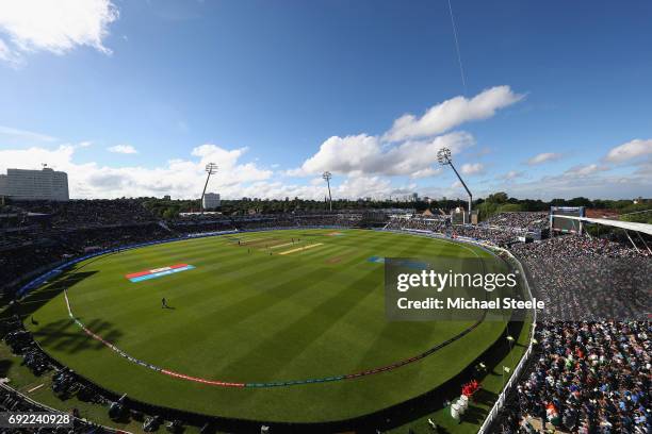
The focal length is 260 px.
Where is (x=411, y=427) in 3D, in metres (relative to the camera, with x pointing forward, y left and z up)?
(11.17, -3.70, -9.07)

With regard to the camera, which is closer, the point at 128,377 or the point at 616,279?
the point at 128,377

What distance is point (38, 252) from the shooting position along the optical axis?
41938mm

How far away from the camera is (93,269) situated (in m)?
36.5

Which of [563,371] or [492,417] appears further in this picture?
[563,371]

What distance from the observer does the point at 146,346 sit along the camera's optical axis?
55.3ft

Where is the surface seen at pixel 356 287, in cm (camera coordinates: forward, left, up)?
(2730, -320, -746)

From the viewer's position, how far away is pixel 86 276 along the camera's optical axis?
33.2 meters

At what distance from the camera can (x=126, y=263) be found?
39.8 meters

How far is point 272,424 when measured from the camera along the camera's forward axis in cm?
1103

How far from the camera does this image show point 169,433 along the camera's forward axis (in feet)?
35.9

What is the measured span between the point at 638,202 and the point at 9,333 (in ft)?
400

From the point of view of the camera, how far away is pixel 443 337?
17.7 meters

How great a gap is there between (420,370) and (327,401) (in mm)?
5562

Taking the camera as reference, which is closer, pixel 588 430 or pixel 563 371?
pixel 588 430

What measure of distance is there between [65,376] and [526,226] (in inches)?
2683

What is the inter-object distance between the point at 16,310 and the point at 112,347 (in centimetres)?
1495

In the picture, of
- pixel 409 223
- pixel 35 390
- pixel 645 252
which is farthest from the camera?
pixel 409 223

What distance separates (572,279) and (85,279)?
52.8m

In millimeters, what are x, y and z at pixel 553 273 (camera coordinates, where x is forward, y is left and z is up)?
(26375, -23147, -5800)

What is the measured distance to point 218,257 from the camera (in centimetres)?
4216

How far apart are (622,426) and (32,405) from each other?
25.1 meters

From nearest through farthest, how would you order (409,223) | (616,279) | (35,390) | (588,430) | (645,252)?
1. (588,430)
2. (35,390)
3. (616,279)
4. (645,252)
5. (409,223)
